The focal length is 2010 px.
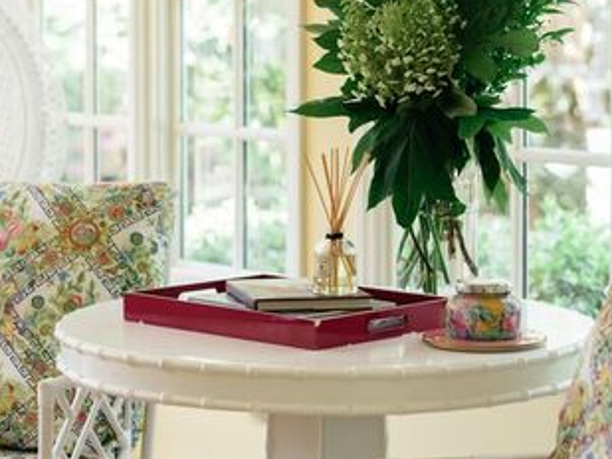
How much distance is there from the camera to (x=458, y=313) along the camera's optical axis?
3070 millimetres

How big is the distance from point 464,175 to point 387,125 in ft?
0.51

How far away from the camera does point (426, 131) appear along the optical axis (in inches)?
133

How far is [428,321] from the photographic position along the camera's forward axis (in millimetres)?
3241

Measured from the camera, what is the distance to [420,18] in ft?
10.7

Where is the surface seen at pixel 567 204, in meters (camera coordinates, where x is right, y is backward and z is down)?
(0.53, -4.07, -0.05)

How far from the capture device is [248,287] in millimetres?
3241

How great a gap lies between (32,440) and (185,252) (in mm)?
1313

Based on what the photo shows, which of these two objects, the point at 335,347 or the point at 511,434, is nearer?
the point at 335,347

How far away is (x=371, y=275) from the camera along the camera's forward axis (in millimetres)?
4361

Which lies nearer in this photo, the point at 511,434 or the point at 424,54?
the point at 424,54

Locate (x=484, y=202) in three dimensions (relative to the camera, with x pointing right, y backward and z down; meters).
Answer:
(0.37, -4.21, -0.06)

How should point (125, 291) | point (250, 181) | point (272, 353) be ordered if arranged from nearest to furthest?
point (272, 353) < point (125, 291) < point (250, 181)

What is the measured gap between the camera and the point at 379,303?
319 centimetres

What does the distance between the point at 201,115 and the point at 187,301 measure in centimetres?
172

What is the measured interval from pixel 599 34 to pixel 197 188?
1.29m

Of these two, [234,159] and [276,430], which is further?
[234,159]

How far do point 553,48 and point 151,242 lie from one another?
3.08 ft

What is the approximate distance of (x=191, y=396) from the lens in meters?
2.93

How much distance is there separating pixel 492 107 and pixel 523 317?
0.40 m

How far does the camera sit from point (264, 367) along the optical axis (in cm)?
289

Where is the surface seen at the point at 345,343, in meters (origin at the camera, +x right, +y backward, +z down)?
(0.06, -3.07, 0.17)

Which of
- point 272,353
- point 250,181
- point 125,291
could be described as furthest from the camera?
point 250,181
